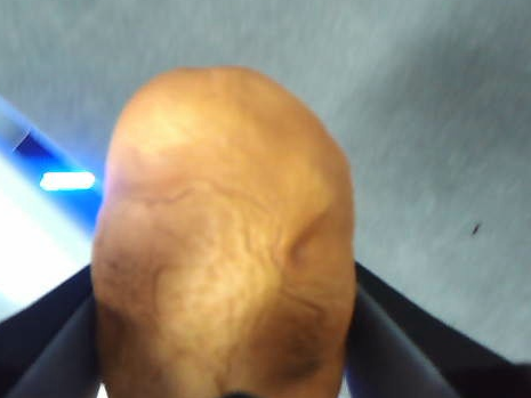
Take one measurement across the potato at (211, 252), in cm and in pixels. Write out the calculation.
Real size: about 5.0 cm
Edges: (93, 252), (353, 252)
Size in the image = 353 - 93 = 260 px
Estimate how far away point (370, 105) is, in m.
0.299
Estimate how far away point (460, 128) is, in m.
0.296
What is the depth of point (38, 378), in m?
0.082
